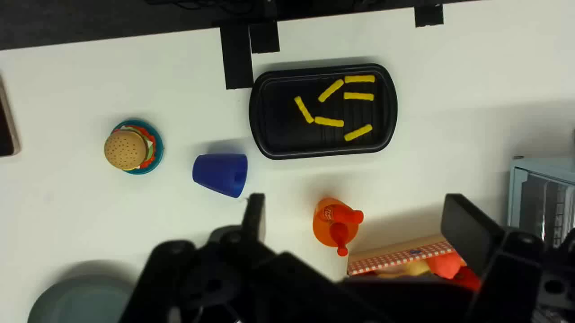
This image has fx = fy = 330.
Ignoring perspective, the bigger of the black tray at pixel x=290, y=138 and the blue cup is the black tray.
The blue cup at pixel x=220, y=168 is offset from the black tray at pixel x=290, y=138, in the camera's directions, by 12 centimeters to the left, 5 centimeters down and 5 centimeters back.
